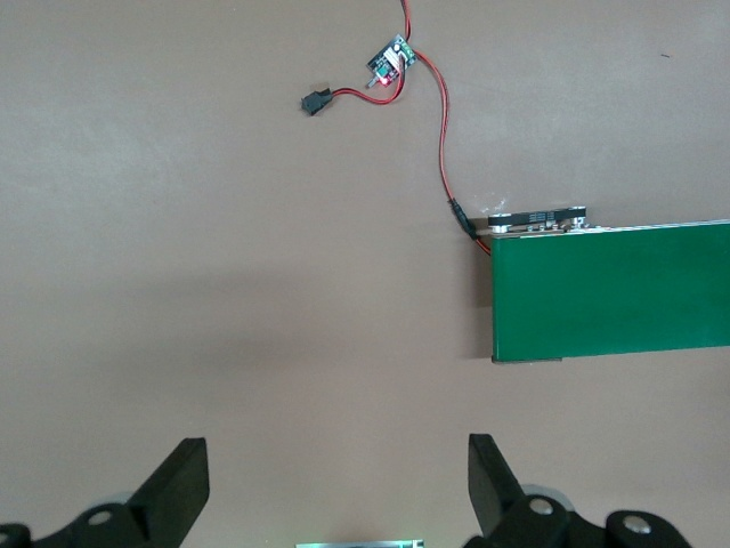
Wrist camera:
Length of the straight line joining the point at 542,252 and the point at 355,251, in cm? roughly 22.8 cm
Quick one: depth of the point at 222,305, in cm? roughly 59.2 cm
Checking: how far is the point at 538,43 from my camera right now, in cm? roughly 52.2 cm
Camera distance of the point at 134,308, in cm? roughly 59.4 cm
